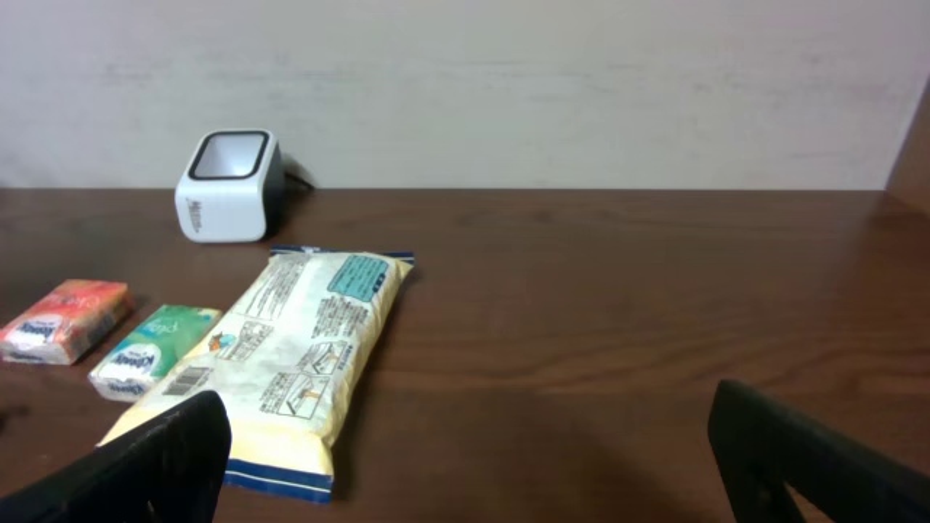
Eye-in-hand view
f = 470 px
### What width must the gripper clear to close on the white barcode scanner @ column 227, row 185, in centimeters?
10.3cm.

### Which object, the long white snack bag @ column 298, row 356 or the white barcode scanner @ column 227, row 185, has more distance to the camera?
The white barcode scanner.

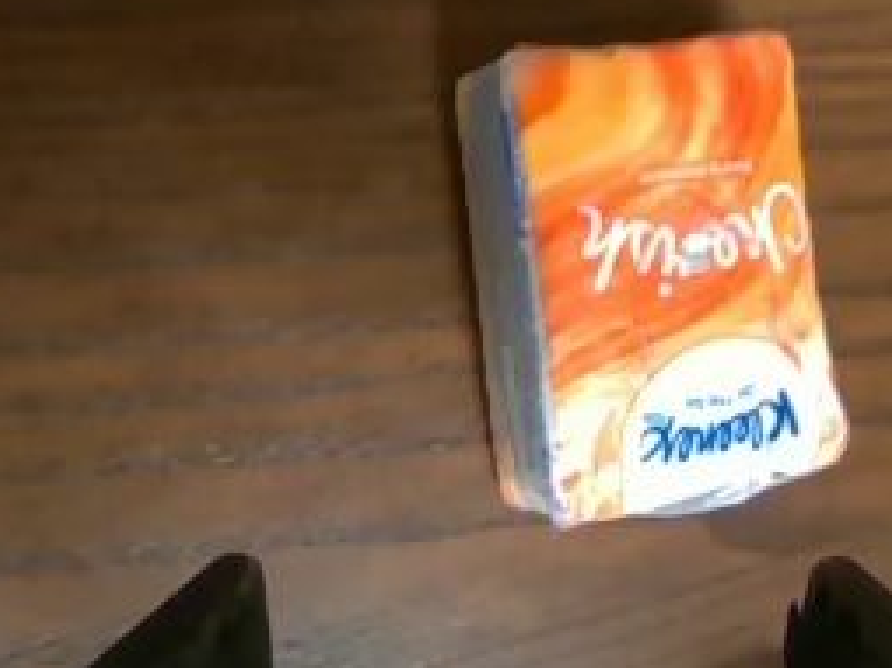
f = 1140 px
### What width must the gripper clear to close on the orange tissue pack @ column 655, row 274, in centimeters?
5.4cm.

